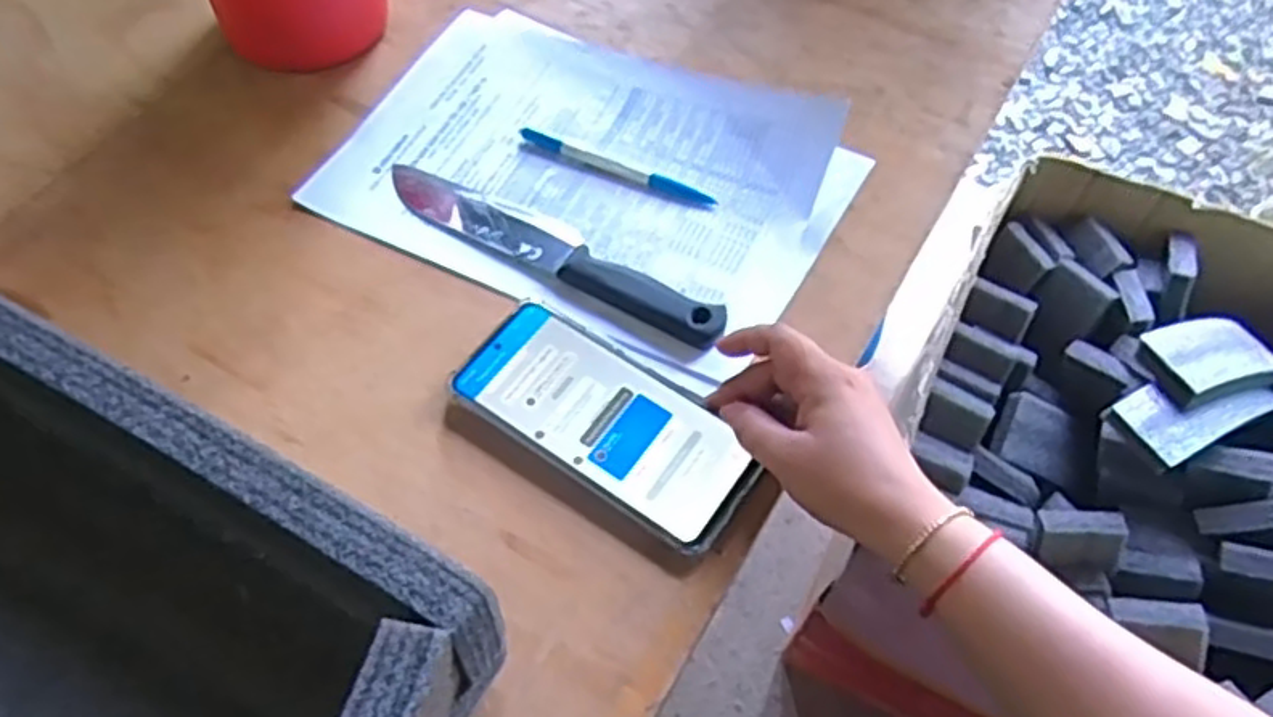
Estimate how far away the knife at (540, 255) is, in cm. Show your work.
Opposite edges: (392, 178), (724, 333)
Actual size across the view ≈ 22.1 cm
Size in pixels = √((724 − 392)² + (333 − 178)²) = 366 px
Focal length ≈ 940 px
Distance = focal length × actual size / size in pixels = 940 × 22.1 / 366 = 56.8 cm
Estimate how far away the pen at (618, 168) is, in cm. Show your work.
Opposite edges: (519, 134), (717, 204)
Actual size across the view ≈ 13.6 cm
Size in pixels = √((717 − 519)² + (204 − 134)²) = 210 px
Distance = focal length × actual size / size in pixels = 940 × 13.6 / 210 = 60.9 cm
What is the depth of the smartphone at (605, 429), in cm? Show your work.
Opposite edges: (487, 338), (735, 508)
Actual size across the view ≈ 16.1 cm
Size in pixels = √((735 − 487)² + (508 − 338)²) = 301 px
Distance = focal length × actual size / size in pixels = 940 × 16.1 / 301 = 50.3 cm
